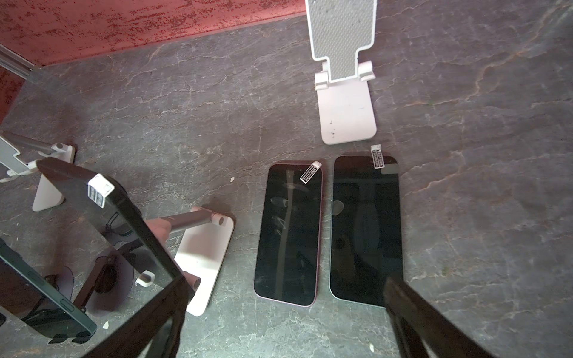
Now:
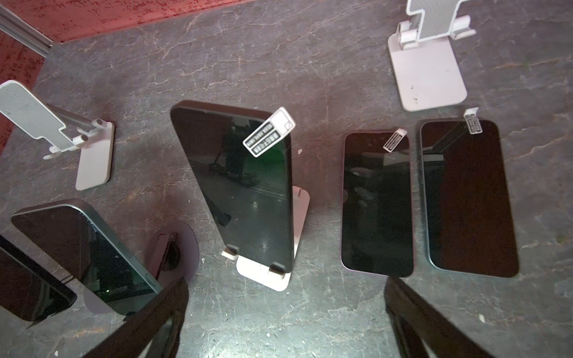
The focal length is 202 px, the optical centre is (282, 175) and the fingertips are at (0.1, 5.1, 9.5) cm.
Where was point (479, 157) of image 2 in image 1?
[379, 191]
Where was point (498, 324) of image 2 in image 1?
[385, 353]
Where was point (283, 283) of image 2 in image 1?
[201, 308]
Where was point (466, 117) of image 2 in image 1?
[372, 153]
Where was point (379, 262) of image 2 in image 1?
[286, 290]
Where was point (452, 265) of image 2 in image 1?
[350, 295]
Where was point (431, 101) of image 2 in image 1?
[346, 135]
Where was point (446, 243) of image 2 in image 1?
[346, 273]
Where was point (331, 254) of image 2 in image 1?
[248, 280]
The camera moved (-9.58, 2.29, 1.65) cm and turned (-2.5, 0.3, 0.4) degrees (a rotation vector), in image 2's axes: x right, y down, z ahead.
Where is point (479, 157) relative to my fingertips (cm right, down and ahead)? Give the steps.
In image 1: (379, 191)
Lens distortion: small
With the camera's turn undone = (379, 191) rotated by (2.5, -0.3, -0.4) degrees = (378, 181)
Shift in x = 378 − 479 = -101 px
Pixels from centre = 378 − 282 = 96 px
Depth = (focal length × move right − pixels from centre × move ahead) ÷ shift = (202 × (-9.58) − 96 × 1.65) ÷ (-101) = (-1935.16 − 158.4) ÷ (-101) = -2093.56 ÷ (-101) = 20.7 cm
Right of the camera ≈ 20.2 cm
Down from the camera ≈ -1.7 cm
From the fingertips = (right, down, depth) − fingertips = (20.2, -1.7, 20.7) − (0.1, 5.1, 9.5) = (20.1, -6.8, 11.2) cm
Between the fingers? no
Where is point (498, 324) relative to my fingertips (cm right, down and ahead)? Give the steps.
In image 1: (385, 353)
Lens distortion: small
With the camera's turn undone = (385, 353) rotated by (2.5, -0.3, -0.4) degrees = (381, 337)
Shift in x = 381 − 498 = -117 px
Pixels from centre = 381 − 282 = 99 px
Depth = (focal length × move right − pixels from centre × move ahead) ÷ shift = (202 × (-9.58) − 99 × 1.65) ÷ (-117) = (-1935.16 − 163.35) ÷ (-117) = -2098.51 ÷ (-117) = 17.9 cm
Right of the camera ≈ 19.2 cm
Down from the camera ≈ 12.4 cm
From the fingertips = (right, down, depth) − fingertips = (19.2, 12.4, 17.9) − (0.1, 5.1, 9.5) = (19.1, 7.3, 8.4) cm
Between the fingers? no
